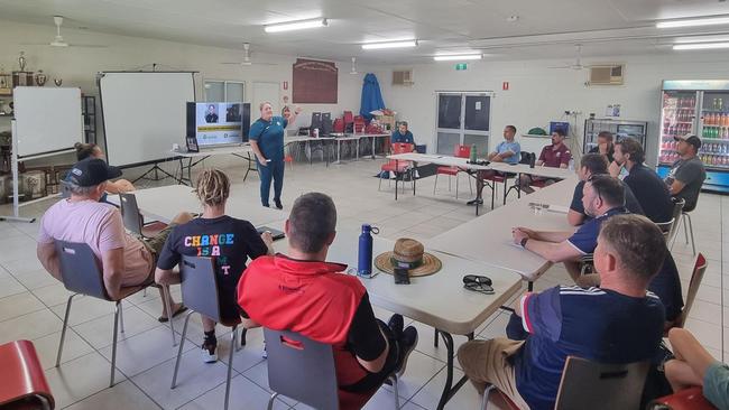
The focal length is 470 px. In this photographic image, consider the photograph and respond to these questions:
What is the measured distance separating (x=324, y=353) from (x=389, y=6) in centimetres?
457

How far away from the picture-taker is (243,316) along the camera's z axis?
2184mm

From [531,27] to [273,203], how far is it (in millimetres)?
4350

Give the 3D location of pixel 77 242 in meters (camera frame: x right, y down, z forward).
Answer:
(-1.46, 0.19, 2.39)

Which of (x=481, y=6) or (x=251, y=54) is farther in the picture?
(x=251, y=54)

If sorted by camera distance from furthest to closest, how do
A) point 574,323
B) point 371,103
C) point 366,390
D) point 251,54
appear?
point 371,103
point 251,54
point 366,390
point 574,323

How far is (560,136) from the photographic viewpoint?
6953 mm

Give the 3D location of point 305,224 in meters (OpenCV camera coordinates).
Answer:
(-0.20, 0.07, 1.57)

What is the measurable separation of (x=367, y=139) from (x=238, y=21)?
21.8ft

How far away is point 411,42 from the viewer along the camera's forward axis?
7992 mm

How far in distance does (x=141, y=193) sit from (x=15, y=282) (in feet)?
3.99

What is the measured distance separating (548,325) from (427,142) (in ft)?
37.6

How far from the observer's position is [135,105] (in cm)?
771

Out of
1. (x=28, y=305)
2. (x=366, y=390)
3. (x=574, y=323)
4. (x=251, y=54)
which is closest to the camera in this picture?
(x=574, y=323)

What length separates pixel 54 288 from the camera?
12.4 feet

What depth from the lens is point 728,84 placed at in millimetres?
8211

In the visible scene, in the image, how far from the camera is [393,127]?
12945 millimetres

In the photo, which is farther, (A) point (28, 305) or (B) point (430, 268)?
(A) point (28, 305)

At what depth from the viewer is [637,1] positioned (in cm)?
471

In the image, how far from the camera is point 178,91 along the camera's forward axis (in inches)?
331

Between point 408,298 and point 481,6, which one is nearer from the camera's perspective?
point 408,298

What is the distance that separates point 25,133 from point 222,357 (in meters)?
4.82

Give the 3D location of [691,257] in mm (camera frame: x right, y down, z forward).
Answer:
(3488, 556, 5012)
